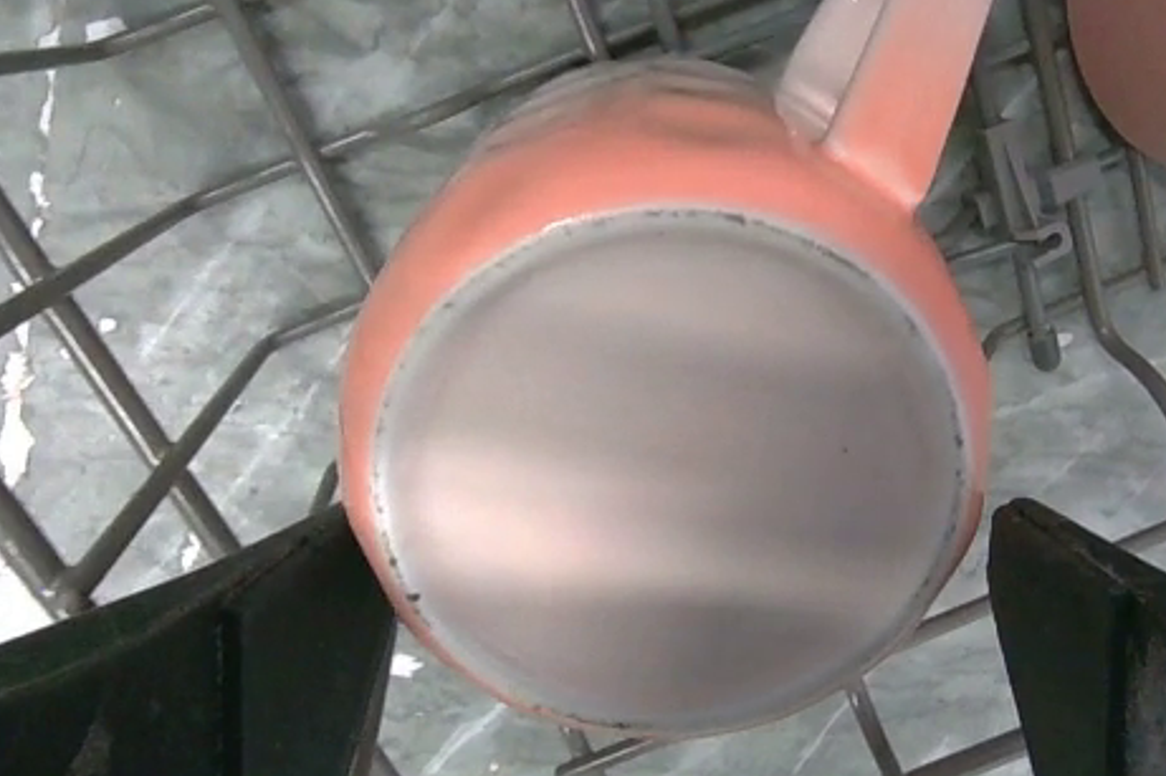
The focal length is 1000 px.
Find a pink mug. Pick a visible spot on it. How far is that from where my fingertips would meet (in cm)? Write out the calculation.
Where the fingertips would meet: at (711, 509), depth ≈ 14.9 cm
Pink mug: at (666, 380), depth ≈ 10.6 cm
Forward = object depth − fingertip depth = 10.6 − 14.9 = -4.3 cm
Right of the fingertips ≈ -0.4 cm
Down from the fingertips ≈ -1.9 cm
Total distance = √(forward² + right² + down²) = √((-4.3)² + (-0.4)² + (-1.9)²) = 4.7 cm
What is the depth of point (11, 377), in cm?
19.2
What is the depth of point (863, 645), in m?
0.119
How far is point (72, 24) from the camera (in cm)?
17.2
